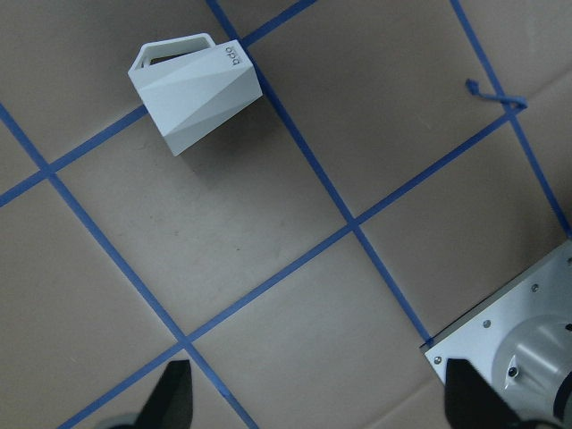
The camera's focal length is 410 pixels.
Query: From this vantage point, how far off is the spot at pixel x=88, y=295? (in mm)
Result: 451mm.
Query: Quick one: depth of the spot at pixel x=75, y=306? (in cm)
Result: 45.0cm.
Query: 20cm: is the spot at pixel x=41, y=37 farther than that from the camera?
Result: Yes.
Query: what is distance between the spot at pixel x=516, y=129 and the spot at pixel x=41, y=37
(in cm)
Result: 54.5cm.
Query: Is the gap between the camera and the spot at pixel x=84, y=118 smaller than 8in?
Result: No.
